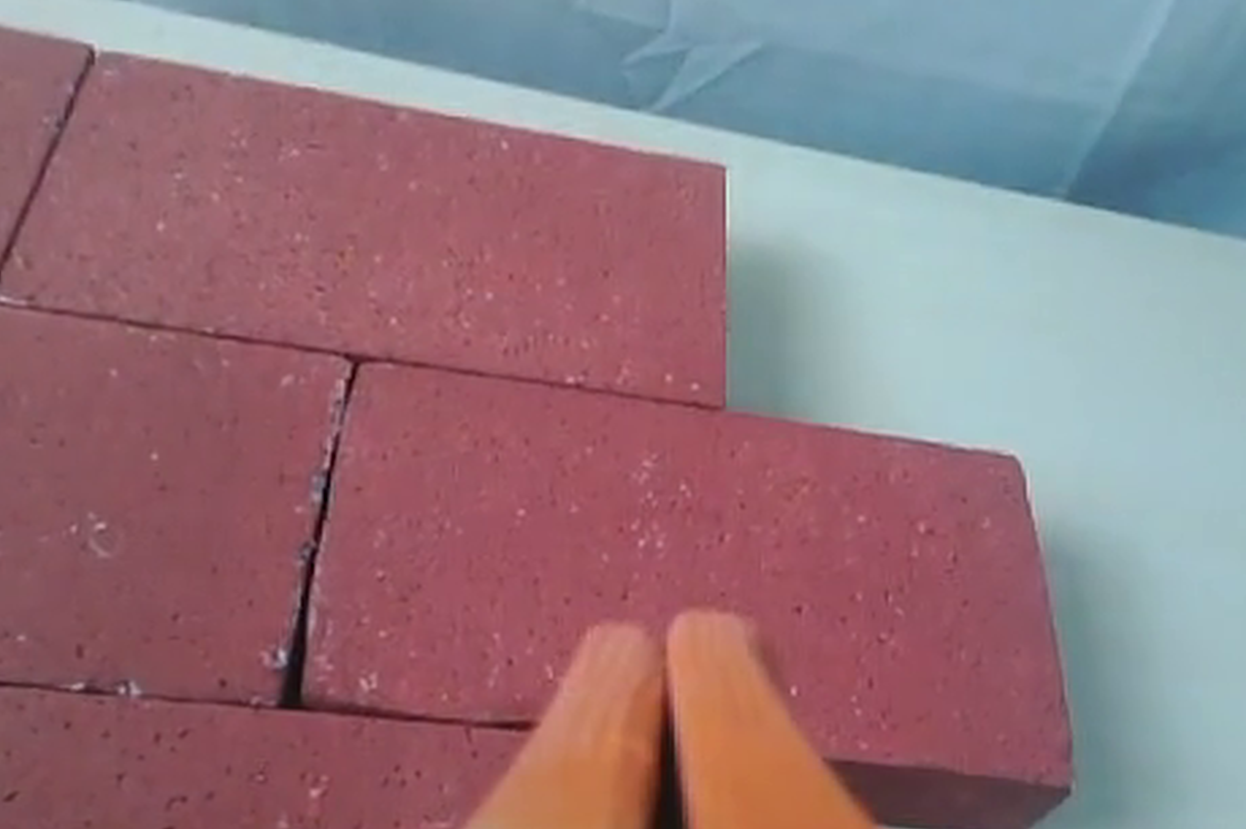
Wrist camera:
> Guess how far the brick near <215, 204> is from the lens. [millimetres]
456 millimetres, roughly.
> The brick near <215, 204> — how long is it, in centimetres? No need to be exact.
I'd guess 23 centimetres.
